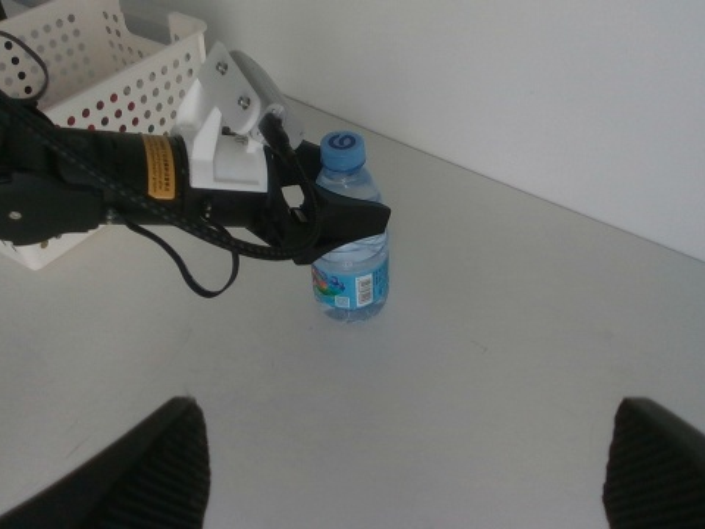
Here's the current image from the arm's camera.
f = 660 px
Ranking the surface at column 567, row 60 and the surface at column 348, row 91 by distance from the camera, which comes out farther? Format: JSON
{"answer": "surface at column 348, row 91"}
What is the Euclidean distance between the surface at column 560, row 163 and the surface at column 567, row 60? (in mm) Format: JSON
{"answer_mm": 107}
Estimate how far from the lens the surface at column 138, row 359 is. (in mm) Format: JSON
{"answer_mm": 552}
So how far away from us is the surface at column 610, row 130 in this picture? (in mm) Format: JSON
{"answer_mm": 589}
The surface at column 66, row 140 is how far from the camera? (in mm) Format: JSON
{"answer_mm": 352}
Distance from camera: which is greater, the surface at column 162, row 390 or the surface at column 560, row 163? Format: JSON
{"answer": "surface at column 560, row 163"}
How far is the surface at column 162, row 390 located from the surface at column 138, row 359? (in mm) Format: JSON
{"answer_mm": 40}
